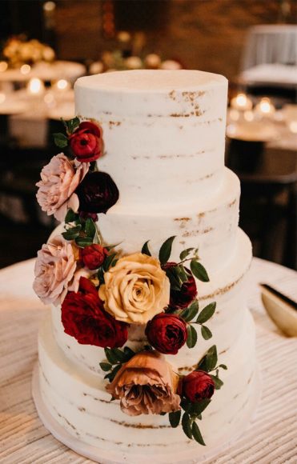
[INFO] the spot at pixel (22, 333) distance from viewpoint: 45.8 in
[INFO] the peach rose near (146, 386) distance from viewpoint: 33.4 in
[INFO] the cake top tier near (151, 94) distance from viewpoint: 32.8 in
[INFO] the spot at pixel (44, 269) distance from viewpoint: 34.2 in
